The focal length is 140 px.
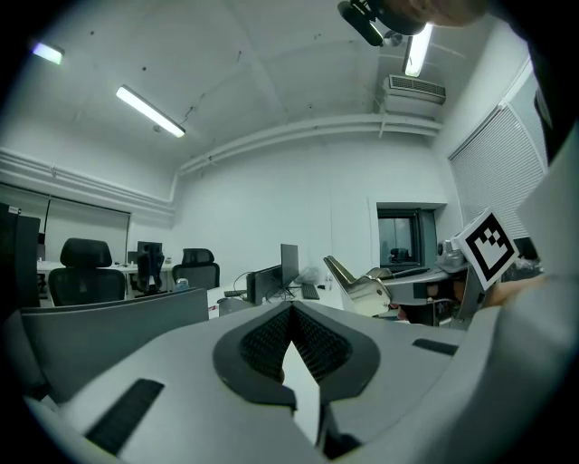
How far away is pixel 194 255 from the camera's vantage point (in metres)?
1.215

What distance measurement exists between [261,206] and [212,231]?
1.136 meters

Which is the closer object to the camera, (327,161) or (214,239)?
(327,161)

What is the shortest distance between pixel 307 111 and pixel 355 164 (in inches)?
50.29

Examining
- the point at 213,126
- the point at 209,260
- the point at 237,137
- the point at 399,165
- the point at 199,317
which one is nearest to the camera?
the point at 199,317

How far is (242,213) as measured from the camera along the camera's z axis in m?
2.266

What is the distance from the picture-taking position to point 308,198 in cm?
195.8

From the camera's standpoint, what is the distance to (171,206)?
2712 mm

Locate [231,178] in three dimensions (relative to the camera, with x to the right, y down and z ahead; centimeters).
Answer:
(-114.0, -105.1, 245.8)

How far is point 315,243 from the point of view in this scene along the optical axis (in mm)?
1850

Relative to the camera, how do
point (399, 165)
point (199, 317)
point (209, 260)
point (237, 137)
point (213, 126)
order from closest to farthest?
point (199, 317), point (209, 260), point (399, 165), point (213, 126), point (237, 137)

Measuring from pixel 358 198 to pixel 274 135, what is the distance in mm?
1613

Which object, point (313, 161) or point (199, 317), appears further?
point (313, 161)

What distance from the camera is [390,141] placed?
5.472ft

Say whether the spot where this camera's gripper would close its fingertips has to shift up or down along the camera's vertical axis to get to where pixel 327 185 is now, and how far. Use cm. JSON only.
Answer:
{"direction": "up", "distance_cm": 74.4}

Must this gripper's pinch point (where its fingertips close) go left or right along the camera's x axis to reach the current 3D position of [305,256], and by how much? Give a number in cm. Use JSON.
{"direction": "right", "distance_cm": 21.5}

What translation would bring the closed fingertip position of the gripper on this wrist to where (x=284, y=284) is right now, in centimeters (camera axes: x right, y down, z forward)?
(-4.7, 37.4, 97.6)

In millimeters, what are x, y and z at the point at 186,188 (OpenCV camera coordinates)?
(-2609, -1134, 2909)

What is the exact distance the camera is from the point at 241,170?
2413 mm

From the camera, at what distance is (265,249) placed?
2.059 metres

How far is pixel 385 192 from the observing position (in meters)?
1.629

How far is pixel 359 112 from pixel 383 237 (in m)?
2.184

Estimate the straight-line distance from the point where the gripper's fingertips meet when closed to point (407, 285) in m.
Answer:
0.136

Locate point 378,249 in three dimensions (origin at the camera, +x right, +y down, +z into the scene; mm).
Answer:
(1142, 220, 1555)

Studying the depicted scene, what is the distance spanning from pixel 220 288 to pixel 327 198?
5.767ft

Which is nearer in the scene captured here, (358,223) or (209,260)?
(209,260)

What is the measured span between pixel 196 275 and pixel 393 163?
2.938 metres
